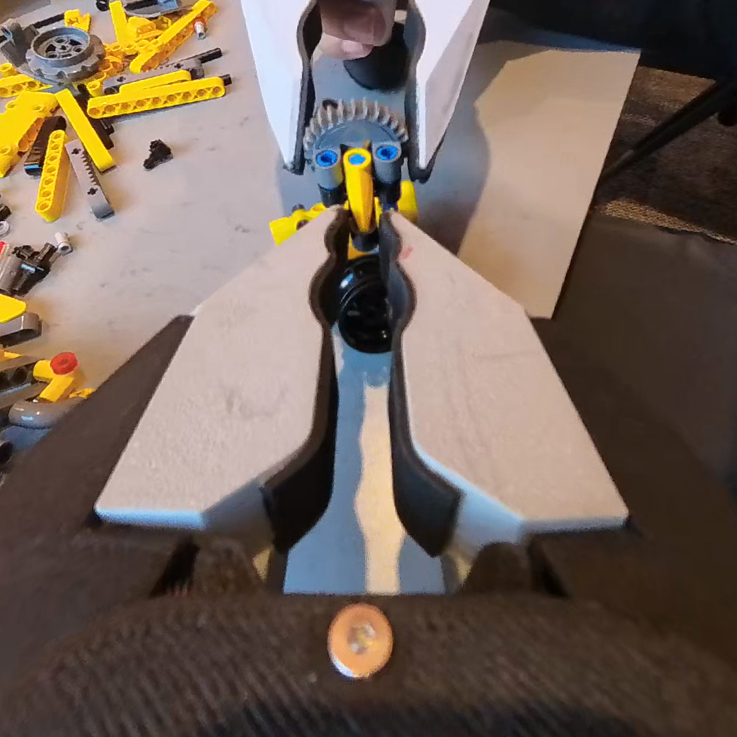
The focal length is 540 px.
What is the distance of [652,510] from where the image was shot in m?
0.069

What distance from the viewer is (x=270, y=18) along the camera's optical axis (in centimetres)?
13.6

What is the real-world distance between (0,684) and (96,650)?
0.010 m

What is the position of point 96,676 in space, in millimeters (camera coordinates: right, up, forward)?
(-24, -26, 54)

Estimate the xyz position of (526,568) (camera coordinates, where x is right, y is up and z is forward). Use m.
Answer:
(0.018, -0.021, 0.065)

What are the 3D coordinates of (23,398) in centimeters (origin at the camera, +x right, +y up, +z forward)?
(-11.0, -0.7, 17.6)

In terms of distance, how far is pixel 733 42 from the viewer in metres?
0.236

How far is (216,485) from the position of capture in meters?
0.071

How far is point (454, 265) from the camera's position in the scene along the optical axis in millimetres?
106

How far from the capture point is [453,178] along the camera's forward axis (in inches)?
9.13

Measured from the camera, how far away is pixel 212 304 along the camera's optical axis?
9.7 centimetres

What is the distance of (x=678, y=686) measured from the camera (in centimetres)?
5.4

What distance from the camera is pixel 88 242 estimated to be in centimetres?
23.7
